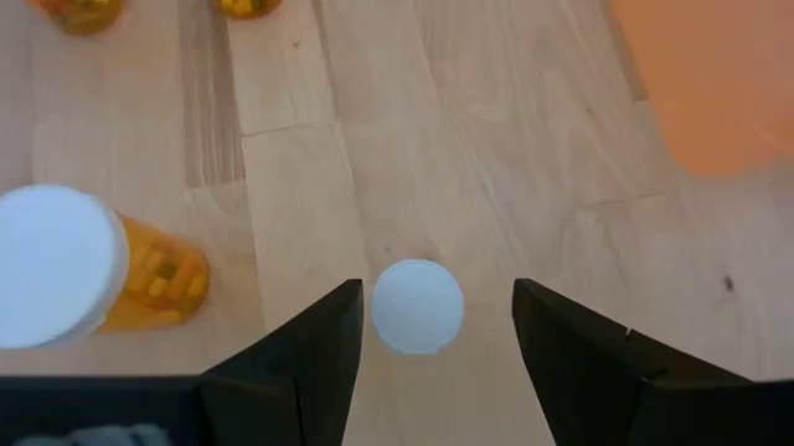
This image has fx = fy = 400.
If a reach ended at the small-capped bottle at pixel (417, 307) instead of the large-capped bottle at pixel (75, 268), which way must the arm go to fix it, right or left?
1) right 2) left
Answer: 2
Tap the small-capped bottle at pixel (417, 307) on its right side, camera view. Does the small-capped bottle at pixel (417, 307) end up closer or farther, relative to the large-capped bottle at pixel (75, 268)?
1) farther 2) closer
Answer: 2
